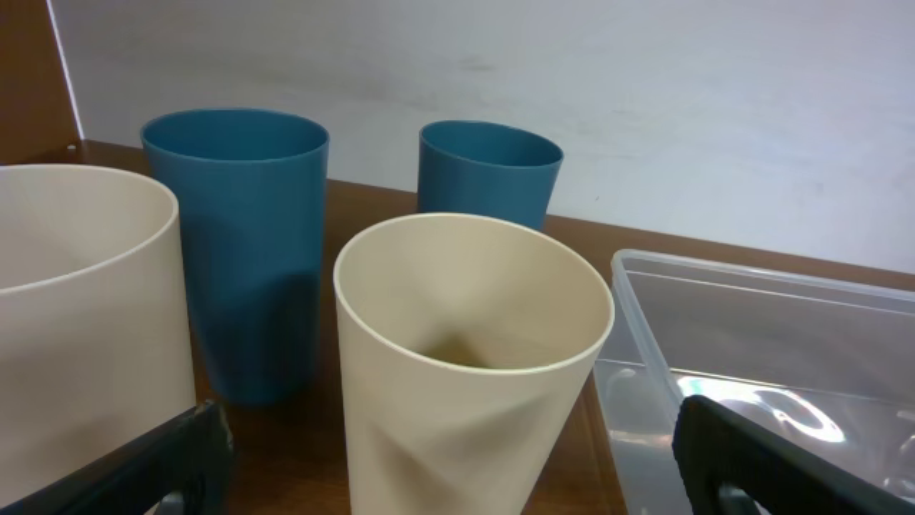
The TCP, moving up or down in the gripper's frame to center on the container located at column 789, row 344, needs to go 148 mm down.
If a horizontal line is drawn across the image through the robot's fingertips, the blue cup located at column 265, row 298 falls above it.
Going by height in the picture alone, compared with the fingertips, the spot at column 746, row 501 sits lower.
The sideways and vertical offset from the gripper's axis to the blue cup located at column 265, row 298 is 105 mm left and 58 mm down.
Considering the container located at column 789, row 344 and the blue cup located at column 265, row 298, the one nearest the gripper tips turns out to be the blue cup.
